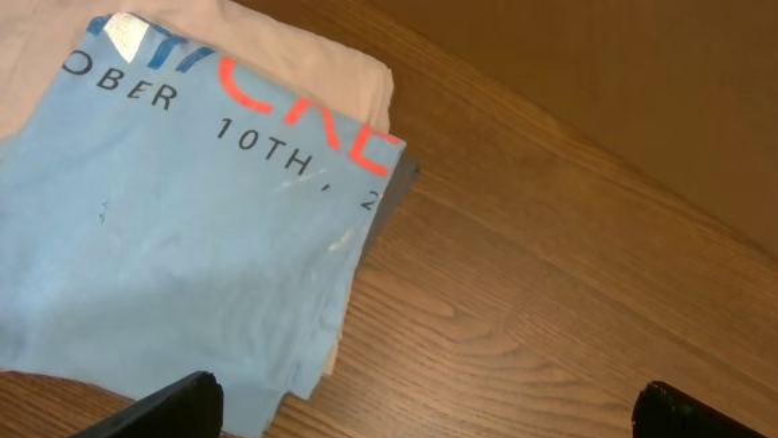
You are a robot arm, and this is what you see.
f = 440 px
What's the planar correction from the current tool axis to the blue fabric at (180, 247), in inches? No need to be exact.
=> Move the gripper 6 in left and 2 in down.
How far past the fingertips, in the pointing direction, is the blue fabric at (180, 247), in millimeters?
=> 164 mm in the pointing direction.
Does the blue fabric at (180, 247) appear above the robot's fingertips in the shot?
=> Yes.
